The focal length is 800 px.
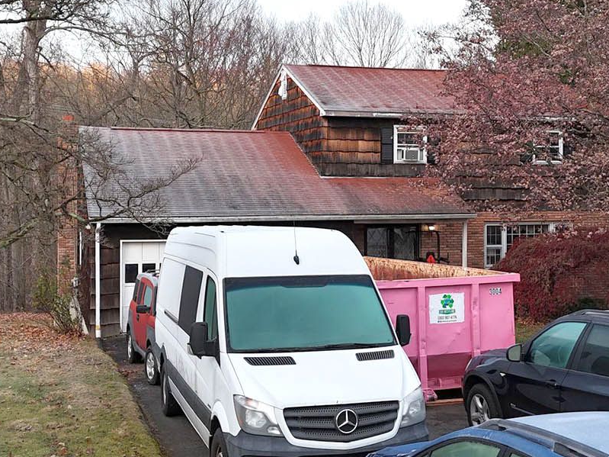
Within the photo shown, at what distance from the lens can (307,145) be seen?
75.5 feet

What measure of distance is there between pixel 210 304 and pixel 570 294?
1296cm

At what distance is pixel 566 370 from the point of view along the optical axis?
25.8 feet

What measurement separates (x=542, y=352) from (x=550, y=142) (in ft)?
24.3

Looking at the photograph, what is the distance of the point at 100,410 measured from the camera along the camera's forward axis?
35.6ft

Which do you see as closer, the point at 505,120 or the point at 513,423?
the point at 513,423

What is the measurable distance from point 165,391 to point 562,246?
38.6 ft

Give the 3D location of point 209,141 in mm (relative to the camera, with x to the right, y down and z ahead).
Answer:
(-2721, -2511, 22879)

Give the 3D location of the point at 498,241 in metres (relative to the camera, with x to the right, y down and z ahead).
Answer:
(5.58, 0.37, 22.86)

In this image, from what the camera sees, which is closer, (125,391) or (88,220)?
(125,391)

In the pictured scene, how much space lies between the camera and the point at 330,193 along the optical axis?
20.4 metres

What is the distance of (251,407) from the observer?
6.99 m

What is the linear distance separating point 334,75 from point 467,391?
16.1 metres

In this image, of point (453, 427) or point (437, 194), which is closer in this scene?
point (453, 427)

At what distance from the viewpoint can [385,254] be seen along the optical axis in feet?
70.2

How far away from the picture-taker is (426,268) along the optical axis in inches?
566

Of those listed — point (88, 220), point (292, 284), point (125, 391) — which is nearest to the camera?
point (292, 284)

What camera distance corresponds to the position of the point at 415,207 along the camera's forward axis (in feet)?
66.6

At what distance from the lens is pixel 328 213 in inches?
757

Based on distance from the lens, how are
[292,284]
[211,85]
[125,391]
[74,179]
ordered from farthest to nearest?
[211,85]
[74,179]
[125,391]
[292,284]

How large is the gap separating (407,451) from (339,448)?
106 cm

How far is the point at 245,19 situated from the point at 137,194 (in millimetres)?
28362

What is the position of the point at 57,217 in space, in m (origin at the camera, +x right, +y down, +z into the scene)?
(-3.53, -0.16, 11.46)
